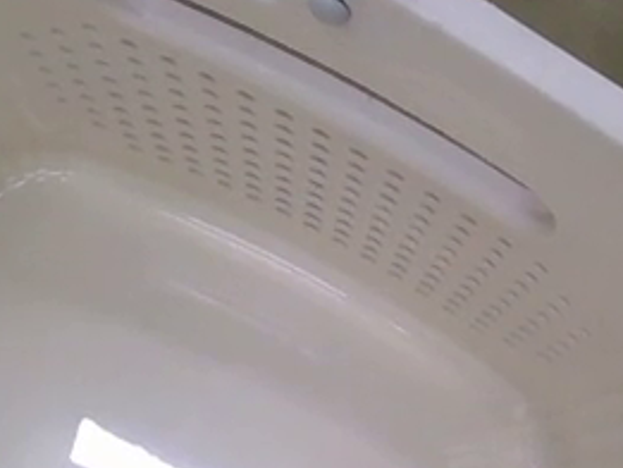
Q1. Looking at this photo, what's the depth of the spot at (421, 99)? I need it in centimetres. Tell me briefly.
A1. The distance between the lens and the spot at (421, 99) is 20.4 cm.

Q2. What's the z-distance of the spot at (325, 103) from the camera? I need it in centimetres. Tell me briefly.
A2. Looking through the camera, the spot at (325, 103) is about 23.7 cm away.

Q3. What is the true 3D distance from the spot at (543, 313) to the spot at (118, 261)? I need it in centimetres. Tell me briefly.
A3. Straight-line distance, the spot at (543, 313) to the spot at (118, 261): 15.8 cm.

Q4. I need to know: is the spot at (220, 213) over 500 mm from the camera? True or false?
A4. false

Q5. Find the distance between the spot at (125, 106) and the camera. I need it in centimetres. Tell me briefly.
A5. The spot at (125, 106) sits 30.3 cm from the camera.

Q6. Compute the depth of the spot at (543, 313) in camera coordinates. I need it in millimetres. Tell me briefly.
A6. The distance between the lens and the spot at (543, 313) is 272 mm.

